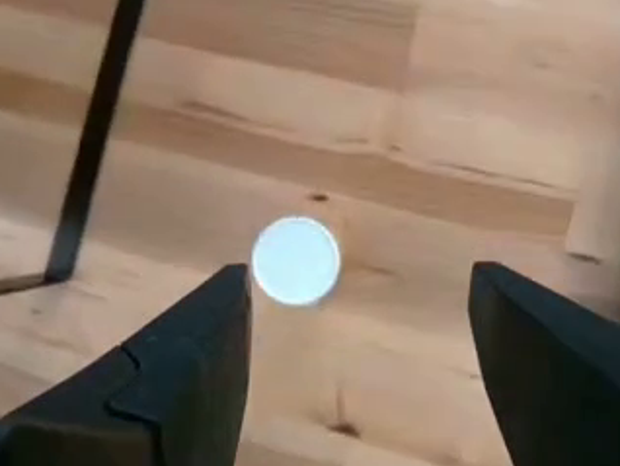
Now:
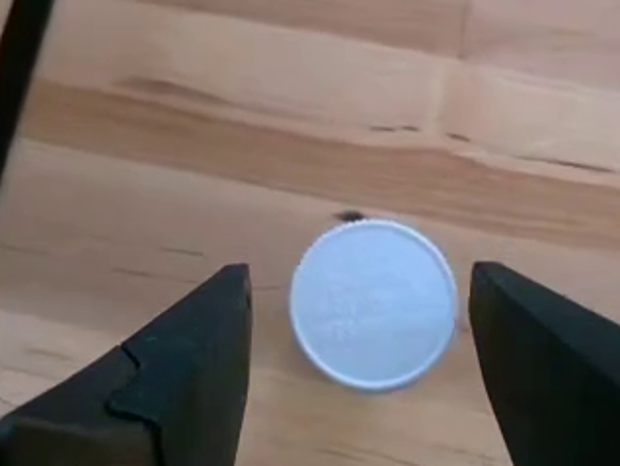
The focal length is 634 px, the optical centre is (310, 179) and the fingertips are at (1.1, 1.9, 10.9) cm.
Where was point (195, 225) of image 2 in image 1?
[220, 199]
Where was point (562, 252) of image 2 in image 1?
[458, 229]
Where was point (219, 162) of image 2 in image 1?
[235, 159]
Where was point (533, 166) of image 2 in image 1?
[443, 169]
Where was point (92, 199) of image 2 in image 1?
[156, 179]
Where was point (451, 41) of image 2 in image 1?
[393, 80]
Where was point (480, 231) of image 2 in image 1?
[404, 211]
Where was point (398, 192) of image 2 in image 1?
[351, 183]
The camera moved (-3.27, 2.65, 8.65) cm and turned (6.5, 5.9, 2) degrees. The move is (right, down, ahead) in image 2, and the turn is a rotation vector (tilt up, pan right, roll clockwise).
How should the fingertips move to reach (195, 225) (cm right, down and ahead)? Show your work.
Same point in image 1: (220, 199)
Lens distortion: small
Without the rotation = (220, 199) rotated by (-6.5, -5.9, -2) degrees = (153, 277)
Parallax in y = 277 - 225 = 52 px
Pixels from centre = 277 - 179 = 98 px
Depth = (focal length × move down - pixels from centre × move ahead) / parallax = (634 × 2.65 - 98 × 8.65) / 52 = (1680.1 - 847.7) / 52 = 832.4 / 52 = 16.0 cm
Right of the camera = (x - centre x) × depth / focal length = (195 - 310) × 16.0 / 634 = -2.9 cm
Down from the camera = (y - centre y) × depth / focal length = (225 - 179) × 16.0 / 634 = 1.2 cm
From the fingertips = (right, down, depth) - fingertips = (-2.9, 1.2, 16.0) - (1.1, 1.9, 10.9) = (-4.0, -0.7, 5.1) cm
If I closed now, would that point be between the fingertips? no
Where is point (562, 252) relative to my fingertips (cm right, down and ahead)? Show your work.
Same point in image 1: (458, 229)
Lens distortion: small
Without the rotation = (458, 229) rotated by (-6.5, -5.9, -2) degrees = (395, 297)
Parallax in x = 395 - 562 = -167 px
Pixels from centre = 395 - 310 = 85 px
Depth = (focal length × move right - pixels from centre × move ahead) / parallax = (634 × (-3.27) - 85 × 8.65) / (-167) = (-2073.18 - 735.25) / (-167) = -2808.43 / (-167) = 16.8 cm
Right of the camera = (x - centre x) × depth / focal length = (562 - 310) × 16.8 / 634 = 6.7 cm
Down from the camera = (y - centre y) × depth / focal length = (252 - 179) × 16.8 / 634 = 1.9 cm
From the fingertips = (right, down, depth) - fingertips = (6.7, 1.9, 16.8) - (1.1, 1.9, 10.9) = (5.6, 0.0, 5.9) cm
If I closed now, would that point be between the fingertips? no
